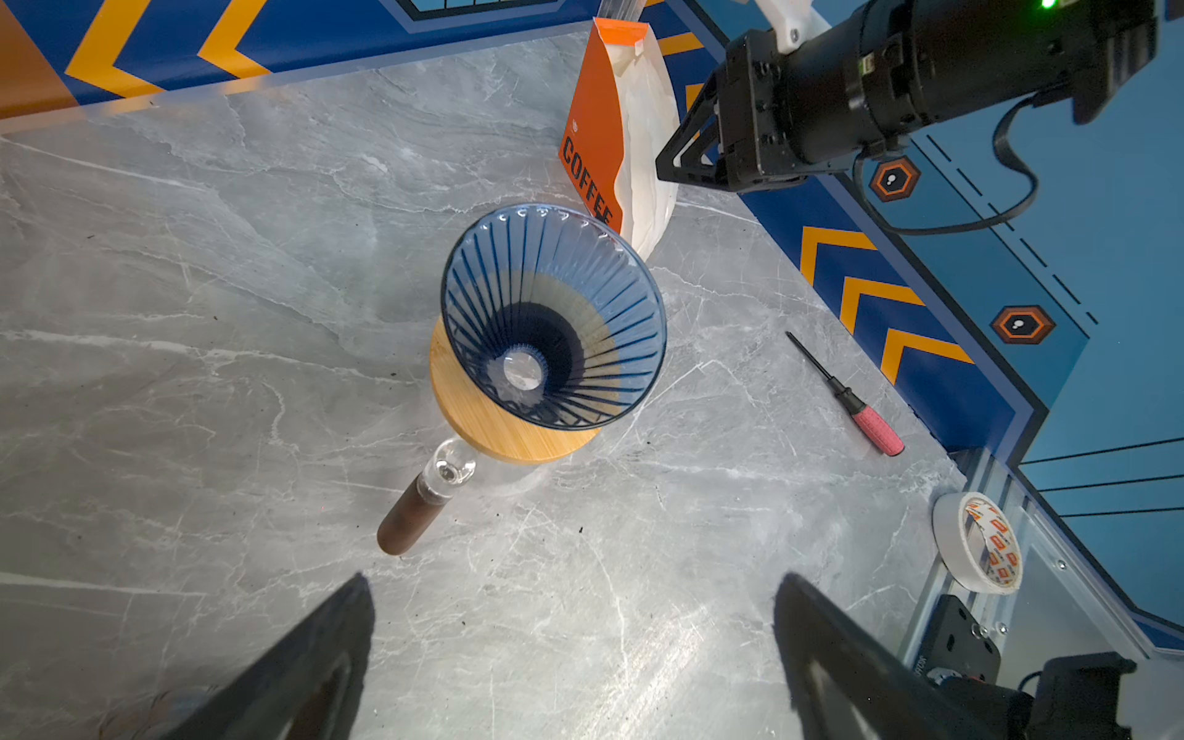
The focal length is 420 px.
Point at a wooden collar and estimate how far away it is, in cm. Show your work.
Position in the image: (500, 429)
Opposite edges: (430, 364), (564, 457)
Apparent size = sqrt((564 - 430)^2 + (457 - 364)^2) = 163 px
Physical size: about 7.7 cm
Depth = focal length * physical size / apparent size = 420 * 7.7 / 163 = 19.8 cm
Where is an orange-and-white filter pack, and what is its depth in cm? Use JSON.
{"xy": [602, 128], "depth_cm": 36.4}
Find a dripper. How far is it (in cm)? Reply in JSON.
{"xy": [488, 282], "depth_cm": 18.8}
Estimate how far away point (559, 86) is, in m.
0.490
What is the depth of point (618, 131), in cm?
34.5
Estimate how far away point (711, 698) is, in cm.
30.3
